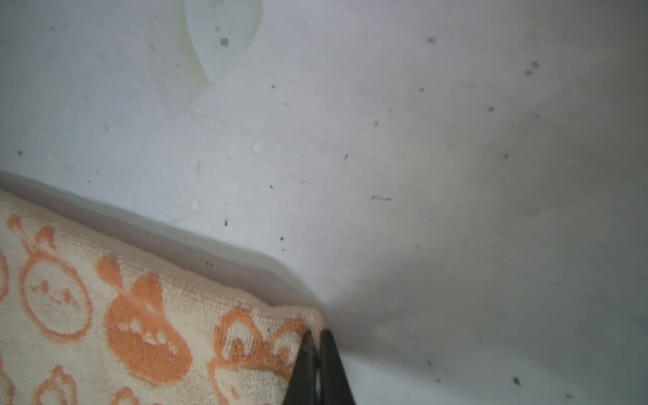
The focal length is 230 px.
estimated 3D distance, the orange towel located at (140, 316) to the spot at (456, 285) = 13.8 centimeters
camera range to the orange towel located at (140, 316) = 10.7 centimeters
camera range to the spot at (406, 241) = 8.5 centimeters
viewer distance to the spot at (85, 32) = 9.9 centimeters
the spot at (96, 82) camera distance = 10.2 centimeters
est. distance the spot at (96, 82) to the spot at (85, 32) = 1.9 centimeters
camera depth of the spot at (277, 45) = 8.4 centimeters
